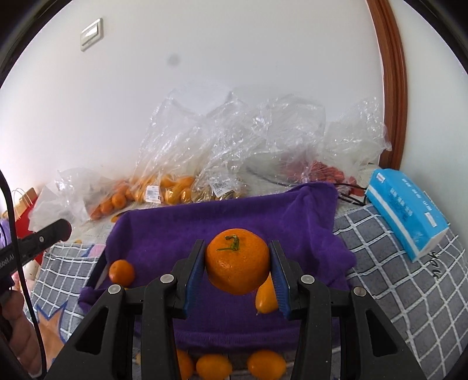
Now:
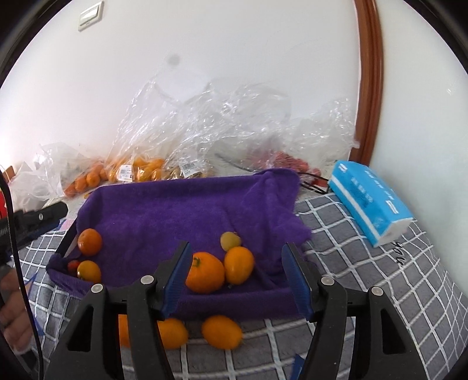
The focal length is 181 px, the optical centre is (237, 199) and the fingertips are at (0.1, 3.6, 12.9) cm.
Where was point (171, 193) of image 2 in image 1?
[203, 216]
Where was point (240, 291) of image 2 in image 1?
[282, 325]
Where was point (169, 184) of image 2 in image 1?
[201, 206]
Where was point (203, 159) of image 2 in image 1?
[235, 178]
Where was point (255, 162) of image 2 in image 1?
[290, 176]
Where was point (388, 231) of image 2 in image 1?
[427, 246]
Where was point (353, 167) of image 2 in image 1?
[390, 176]
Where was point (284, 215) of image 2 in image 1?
[327, 238]
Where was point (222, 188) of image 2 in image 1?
[257, 208]
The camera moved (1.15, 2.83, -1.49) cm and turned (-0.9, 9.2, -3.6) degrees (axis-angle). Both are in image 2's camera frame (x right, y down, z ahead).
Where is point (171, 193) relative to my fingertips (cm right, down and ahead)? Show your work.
In image 1: (203, 216)
Lens distortion: small
Corrected for the turn = (203, 216) rotated by (0.9, -9.2, 3.6) degrees = (171, 211)
Shift in y = 211 - 193 = 18 px
Pixels from centre = 211 - 199 = 12 px
Depth = (focal length · move down - pixels from centre · move ahead) / shift = (181 · 2.83 - 12 · (-1.49)) / 18 = (512.23 - (-17.88)) / 18 = 530.11 / 18 = 29.5 cm
Right of the camera ≈ -11.3 cm
Down from the camera ≈ -0.9 cm
Offset = (right, down, depth) - fingertips = (-11.3, -0.9, 29.5) - (0.1, 3.6, 12.9) = (-11.4, -4.5, 16.6) cm
Would closing now pinch that exact spot? no
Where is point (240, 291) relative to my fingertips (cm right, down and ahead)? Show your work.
In image 1: (282, 325)
Lens distortion: too large to triangulate
Estimated depth ≈ 17.0 cm
Right of the camera ≈ 0.3 cm
Down from the camera ≈ 9.5 cm
Offset = (right, down, depth) - fingertips = (0.3, 9.5, 17.0) - (0.1, 3.6, 12.9) = (0.2, 5.9, 4.1) cm
Would closing now pinch that exact spot? no
